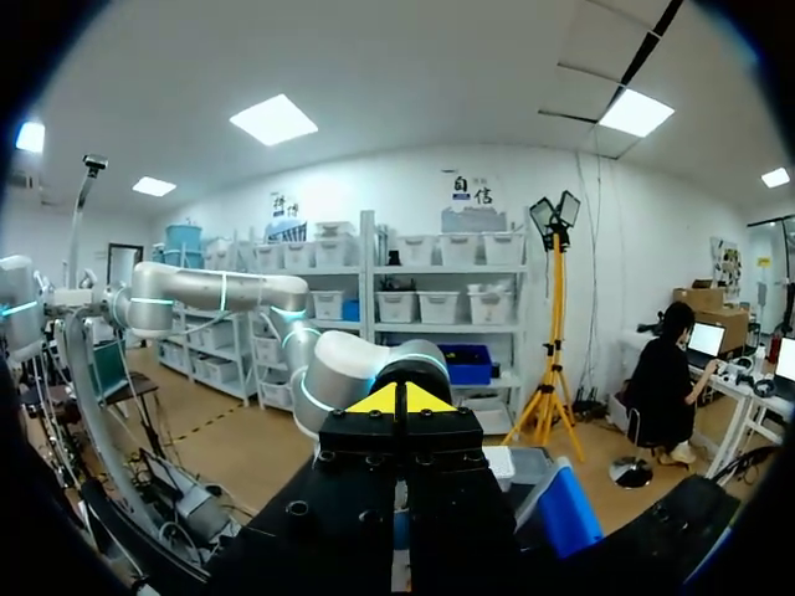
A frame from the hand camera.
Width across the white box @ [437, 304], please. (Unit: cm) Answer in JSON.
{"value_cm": 25}
